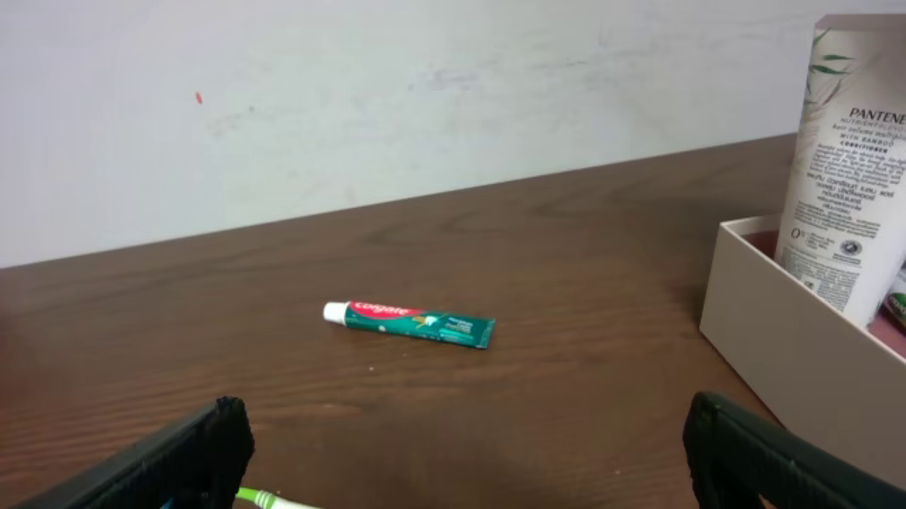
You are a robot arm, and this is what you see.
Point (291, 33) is 21.8 cm above the table.
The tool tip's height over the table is 17.5 cm.
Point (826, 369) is 6.5 cm above the table.
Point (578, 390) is 0.0 cm above the table.
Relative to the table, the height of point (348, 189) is 2.7 cm.
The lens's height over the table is 25.3 cm.
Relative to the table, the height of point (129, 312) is 0.0 cm.
